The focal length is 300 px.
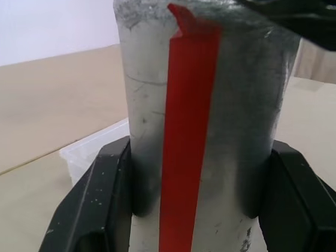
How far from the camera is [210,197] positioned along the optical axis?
76 mm

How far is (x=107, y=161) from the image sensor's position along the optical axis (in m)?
0.077

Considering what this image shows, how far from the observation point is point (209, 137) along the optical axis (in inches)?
2.67

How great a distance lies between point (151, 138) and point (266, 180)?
0.118 feet

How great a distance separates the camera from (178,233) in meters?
0.082

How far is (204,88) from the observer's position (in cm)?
6.3

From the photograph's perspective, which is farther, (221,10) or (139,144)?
(139,144)

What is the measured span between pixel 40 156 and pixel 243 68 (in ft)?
0.967

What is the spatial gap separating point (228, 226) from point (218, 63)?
46mm

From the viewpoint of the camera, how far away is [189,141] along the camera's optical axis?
2.70 inches

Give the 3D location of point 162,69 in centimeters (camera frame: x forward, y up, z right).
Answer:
(6.4, 1.2, -0.1)

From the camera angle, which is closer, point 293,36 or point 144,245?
point 293,36

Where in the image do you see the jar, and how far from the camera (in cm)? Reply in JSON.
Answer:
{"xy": [200, 135], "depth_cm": 6.8}

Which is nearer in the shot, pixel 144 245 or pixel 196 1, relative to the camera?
pixel 196 1

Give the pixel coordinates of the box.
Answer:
(97,148)

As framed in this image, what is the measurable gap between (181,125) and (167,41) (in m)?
0.019

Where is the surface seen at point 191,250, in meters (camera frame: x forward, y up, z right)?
(0.084, -0.035, 0.007)

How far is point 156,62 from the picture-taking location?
0.064m

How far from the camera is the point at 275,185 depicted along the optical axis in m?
0.078
